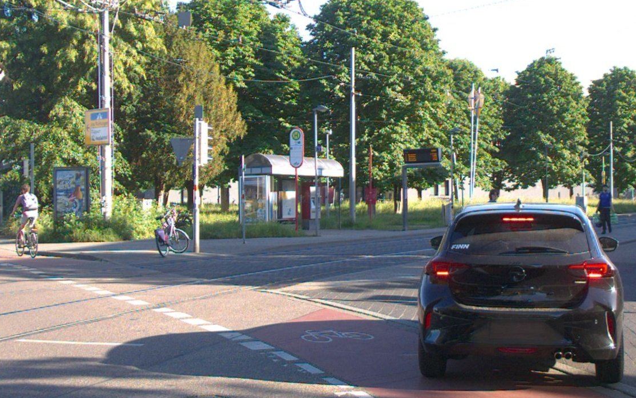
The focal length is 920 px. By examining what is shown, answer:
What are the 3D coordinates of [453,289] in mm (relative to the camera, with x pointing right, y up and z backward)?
(1068, -681, -7271)

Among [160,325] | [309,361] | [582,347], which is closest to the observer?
[582,347]

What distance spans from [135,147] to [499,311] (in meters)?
36.4

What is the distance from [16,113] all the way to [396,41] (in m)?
22.1

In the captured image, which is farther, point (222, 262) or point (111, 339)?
point (222, 262)

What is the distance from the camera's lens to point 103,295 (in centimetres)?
1464

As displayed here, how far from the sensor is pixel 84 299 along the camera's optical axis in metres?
14.1

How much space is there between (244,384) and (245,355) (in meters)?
1.49

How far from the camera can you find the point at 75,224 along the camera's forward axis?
3337 cm

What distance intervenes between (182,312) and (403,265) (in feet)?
27.7

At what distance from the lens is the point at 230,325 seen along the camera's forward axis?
1110cm

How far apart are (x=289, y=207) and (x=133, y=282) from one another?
23.0 metres

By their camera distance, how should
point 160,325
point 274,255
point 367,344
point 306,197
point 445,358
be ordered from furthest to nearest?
point 306,197 → point 274,255 → point 160,325 → point 367,344 → point 445,358

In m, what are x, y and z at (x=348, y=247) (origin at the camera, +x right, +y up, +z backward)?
(0.90, -1.37, -26.93)

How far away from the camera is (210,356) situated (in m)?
9.01

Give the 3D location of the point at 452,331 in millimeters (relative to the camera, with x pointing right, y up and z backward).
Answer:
(1067, -998, -7282)

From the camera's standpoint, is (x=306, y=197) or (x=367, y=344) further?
(x=306, y=197)

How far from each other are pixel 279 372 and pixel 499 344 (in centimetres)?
214

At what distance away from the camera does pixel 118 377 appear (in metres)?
8.07

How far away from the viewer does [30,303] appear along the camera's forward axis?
13.5 m

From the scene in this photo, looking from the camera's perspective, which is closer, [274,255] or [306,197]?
[274,255]

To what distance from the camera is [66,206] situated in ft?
112

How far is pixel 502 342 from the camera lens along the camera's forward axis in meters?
7.06
